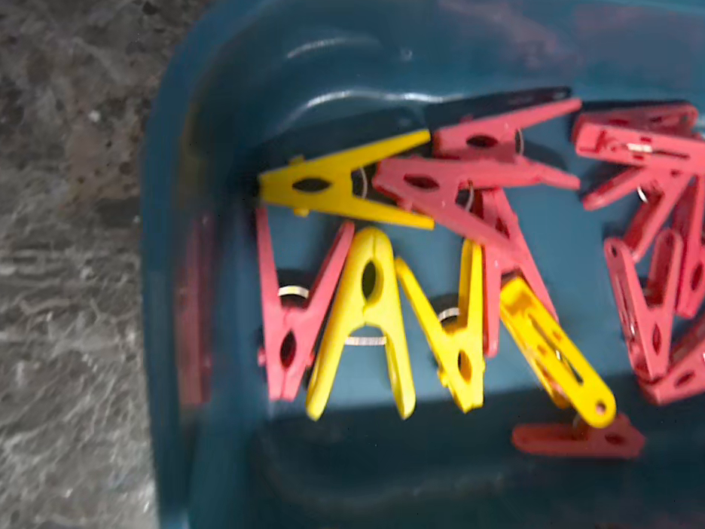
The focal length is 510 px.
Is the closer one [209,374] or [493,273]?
[209,374]

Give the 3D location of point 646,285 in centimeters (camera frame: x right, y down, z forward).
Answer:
(12.3, 0.8, 19.2)

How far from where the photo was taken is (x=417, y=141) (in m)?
0.17

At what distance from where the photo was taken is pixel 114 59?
0.17 meters

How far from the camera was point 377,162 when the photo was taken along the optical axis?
0.17 meters

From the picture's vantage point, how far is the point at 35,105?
166mm

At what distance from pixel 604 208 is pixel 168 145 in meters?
0.16

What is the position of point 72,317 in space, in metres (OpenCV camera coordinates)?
(-0.080, 0.015, 0.174)

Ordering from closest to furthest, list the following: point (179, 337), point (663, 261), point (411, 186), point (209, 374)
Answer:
point (179, 337) → point (209, 374) → point (411, 186) → point (663, 261)

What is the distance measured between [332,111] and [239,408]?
0.09 meters

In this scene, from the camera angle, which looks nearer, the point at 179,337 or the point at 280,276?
the point at 179,337

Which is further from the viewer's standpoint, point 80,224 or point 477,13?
point 80,224

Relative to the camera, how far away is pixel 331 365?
0.17 metres

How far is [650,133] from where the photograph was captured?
0.17m

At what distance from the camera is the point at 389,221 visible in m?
0.17

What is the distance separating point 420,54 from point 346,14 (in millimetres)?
38

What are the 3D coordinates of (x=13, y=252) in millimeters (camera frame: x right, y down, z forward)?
(-94, -3, 170)

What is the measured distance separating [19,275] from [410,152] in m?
0.12

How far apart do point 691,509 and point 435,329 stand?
115 millimetres

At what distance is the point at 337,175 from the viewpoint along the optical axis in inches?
6.44

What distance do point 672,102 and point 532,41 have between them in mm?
87

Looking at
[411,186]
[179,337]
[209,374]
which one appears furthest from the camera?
[411,186]

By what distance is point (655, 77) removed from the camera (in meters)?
0.17
